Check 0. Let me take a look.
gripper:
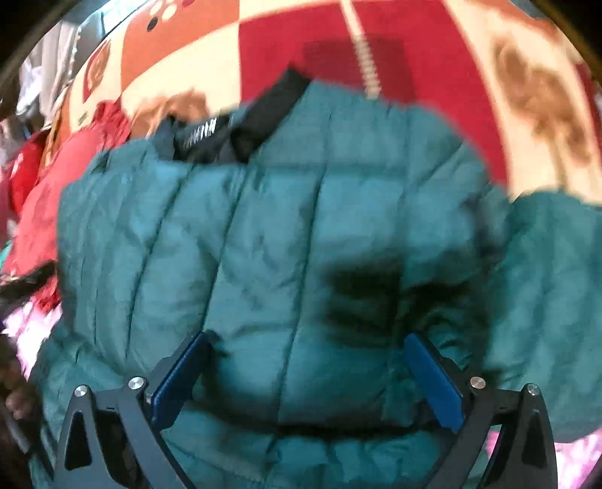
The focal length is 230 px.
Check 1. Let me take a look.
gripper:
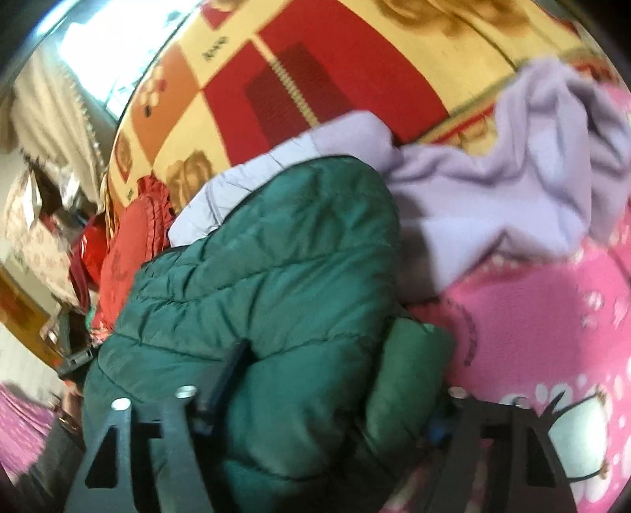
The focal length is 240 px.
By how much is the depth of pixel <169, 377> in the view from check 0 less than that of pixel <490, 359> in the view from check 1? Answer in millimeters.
20 millimetres

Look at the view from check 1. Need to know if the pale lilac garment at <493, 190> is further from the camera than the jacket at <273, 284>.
Yes

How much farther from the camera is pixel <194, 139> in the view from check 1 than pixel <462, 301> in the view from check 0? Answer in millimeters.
230 millimetres

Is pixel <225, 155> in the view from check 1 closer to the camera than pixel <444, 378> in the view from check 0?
No

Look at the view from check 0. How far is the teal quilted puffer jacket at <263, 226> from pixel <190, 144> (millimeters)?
113 millimetres

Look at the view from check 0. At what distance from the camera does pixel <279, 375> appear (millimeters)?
109 millimetres

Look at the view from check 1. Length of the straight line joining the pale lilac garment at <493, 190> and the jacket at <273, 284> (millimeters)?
200 millimetres

